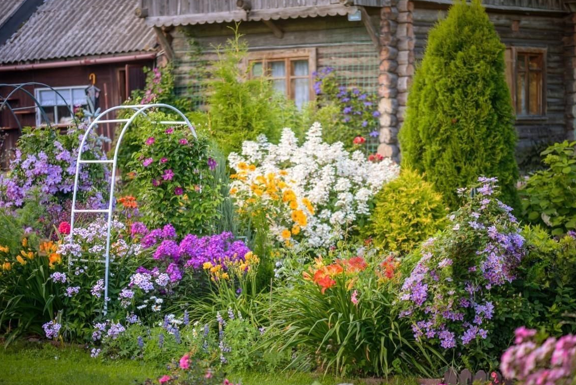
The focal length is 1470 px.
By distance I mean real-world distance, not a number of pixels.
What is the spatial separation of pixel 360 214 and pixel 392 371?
578 cm

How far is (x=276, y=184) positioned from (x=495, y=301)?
5347 millimetres

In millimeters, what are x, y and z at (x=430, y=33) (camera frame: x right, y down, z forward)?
(1808, -2024, 18708)

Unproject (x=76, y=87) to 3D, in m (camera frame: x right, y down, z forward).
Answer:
(-4.35, -2.16, 30.16)

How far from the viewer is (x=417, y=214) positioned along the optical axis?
15493 millimetres

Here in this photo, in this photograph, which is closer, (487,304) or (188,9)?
(487,304)

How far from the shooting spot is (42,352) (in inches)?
443

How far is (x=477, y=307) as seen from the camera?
9.54 meters

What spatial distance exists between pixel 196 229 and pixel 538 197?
17.7 ft

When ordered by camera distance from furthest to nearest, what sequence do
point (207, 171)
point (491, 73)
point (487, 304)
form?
1. point (491, 73)
2. point (207, 171)
3. point (487, 304)

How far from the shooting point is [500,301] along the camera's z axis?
958 centimetres

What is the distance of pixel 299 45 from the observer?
81.3 feet

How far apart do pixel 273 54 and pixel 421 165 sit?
7.44m

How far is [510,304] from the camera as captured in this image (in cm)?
965

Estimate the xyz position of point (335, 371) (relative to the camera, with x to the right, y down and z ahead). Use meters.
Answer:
(0.33, 1.24, 10.17)

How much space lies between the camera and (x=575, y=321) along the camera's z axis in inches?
395

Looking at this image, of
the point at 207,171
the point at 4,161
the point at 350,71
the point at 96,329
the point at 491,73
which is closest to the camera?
the point at 96,329

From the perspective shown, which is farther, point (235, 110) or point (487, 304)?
point (235, 110)

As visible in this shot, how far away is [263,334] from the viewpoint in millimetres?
10534

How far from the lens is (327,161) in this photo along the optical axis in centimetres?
1602

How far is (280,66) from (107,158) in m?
3.63

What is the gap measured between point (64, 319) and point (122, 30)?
1860cm

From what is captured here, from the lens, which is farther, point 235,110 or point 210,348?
point 235,110
